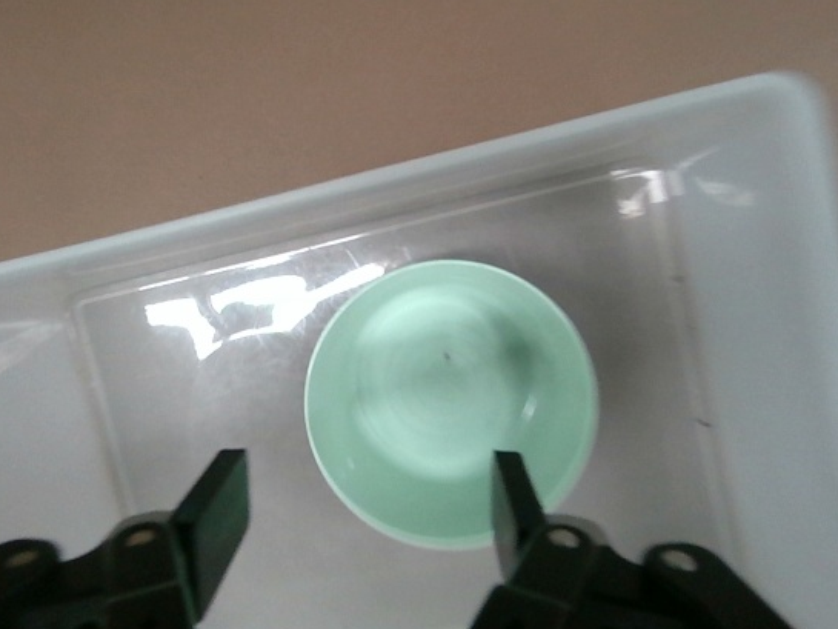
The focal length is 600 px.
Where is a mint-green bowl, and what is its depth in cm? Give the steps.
Position in the image: (448, 365)
Edge pixels: (323, 471), (575, 332)
Apparent span = √((575 − 323)² + (471 − 332)²) = 288 px
True span ≈ 12.7 cm
Distance from the camera = focal length × true span ÷ apparent span = 600 × 12.7 ÷ 288 = 26.5 cm
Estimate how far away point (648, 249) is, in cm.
28.5
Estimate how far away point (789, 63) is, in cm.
28.0
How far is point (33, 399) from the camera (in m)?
0.260
